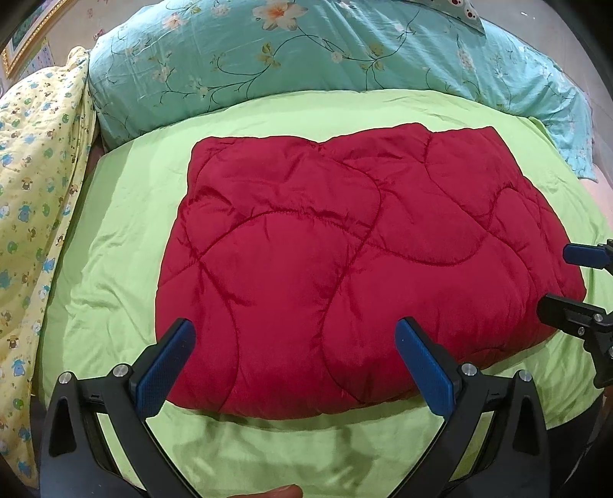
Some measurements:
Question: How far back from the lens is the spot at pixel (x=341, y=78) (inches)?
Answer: Around 18.2 inches.

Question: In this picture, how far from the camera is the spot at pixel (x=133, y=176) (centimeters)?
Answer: Around 42.5 centimeters.

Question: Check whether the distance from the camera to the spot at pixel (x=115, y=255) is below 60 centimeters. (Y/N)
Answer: Y

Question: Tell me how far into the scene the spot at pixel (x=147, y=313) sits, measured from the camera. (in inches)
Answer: Estimated at 9.9 inches.

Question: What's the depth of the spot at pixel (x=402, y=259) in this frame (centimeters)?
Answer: I'd estimate 16.5 centimeters.

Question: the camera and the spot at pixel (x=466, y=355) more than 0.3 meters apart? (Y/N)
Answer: N

